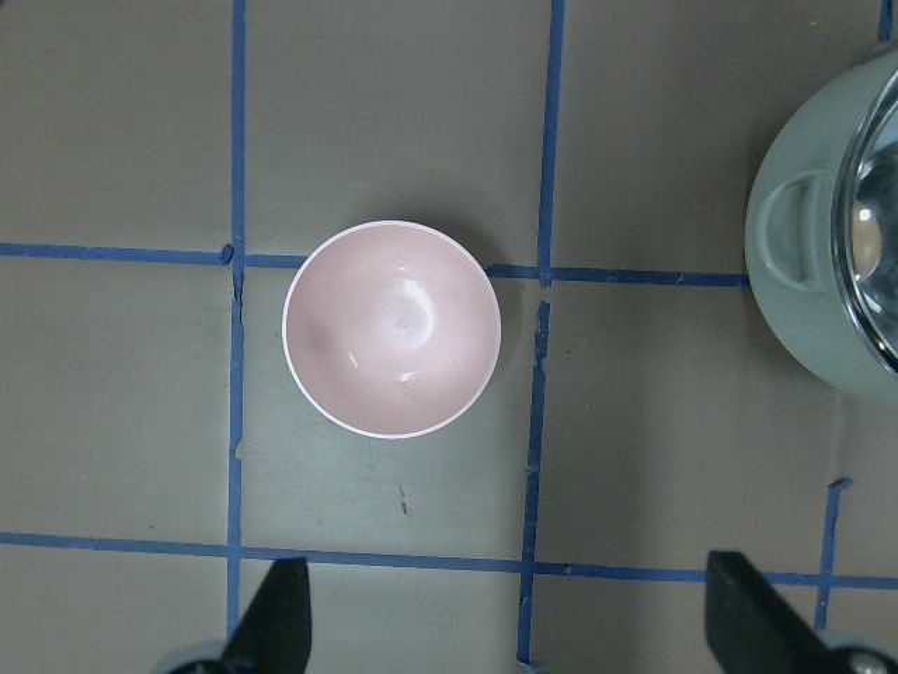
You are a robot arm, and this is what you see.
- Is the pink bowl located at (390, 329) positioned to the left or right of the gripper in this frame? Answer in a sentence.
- In the photo, the pink bowl located at (390, 329) is found to the left of the gripper.
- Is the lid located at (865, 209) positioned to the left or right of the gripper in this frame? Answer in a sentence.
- In the photo, the lid located at (865, 209) is found to the right of the gripper.
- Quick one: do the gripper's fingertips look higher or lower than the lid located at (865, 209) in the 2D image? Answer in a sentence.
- In the 2D image, the gripper's fingertips appear lower than the lid located at (865, 209).
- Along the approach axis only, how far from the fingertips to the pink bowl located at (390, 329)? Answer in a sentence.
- The approach-axis offset between the TCP and the pink bowl located at (390, 329) is 34.8 centimeters.
